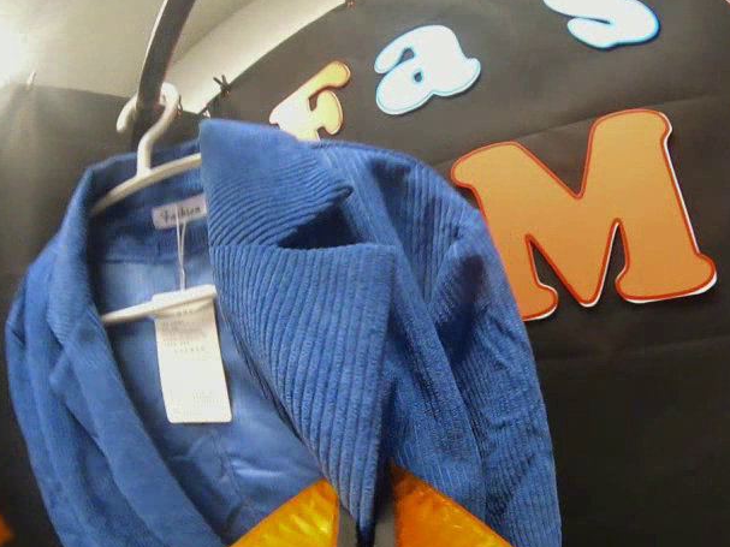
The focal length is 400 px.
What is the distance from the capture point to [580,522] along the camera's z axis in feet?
1.466

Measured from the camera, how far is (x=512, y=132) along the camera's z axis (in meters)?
0.555

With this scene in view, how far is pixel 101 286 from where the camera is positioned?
0.223 m

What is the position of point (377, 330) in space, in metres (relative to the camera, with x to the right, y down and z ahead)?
(0.005, 0.024, 0.142)

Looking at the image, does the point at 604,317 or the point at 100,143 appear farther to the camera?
the point at 100,143

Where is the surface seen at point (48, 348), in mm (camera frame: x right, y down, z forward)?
(-224, 54, 198)

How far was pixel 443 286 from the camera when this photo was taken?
19.7 cm

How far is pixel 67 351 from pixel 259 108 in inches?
39.29

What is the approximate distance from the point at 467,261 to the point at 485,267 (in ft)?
0.040

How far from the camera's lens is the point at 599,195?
474 mm

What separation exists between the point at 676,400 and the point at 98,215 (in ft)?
2.339

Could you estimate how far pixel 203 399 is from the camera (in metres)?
0.205

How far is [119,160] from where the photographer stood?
236 millimetres

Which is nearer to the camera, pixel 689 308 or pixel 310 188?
pixel 310 188

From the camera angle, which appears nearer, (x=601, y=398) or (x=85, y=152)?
(x=601, y=398)

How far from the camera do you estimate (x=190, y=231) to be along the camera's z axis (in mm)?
243

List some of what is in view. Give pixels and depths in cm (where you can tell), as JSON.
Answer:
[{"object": "jacket", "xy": [356, 305], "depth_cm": 14.6}, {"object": "hanger", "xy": [146, 179]}]

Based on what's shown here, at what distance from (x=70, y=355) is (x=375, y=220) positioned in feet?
0.696
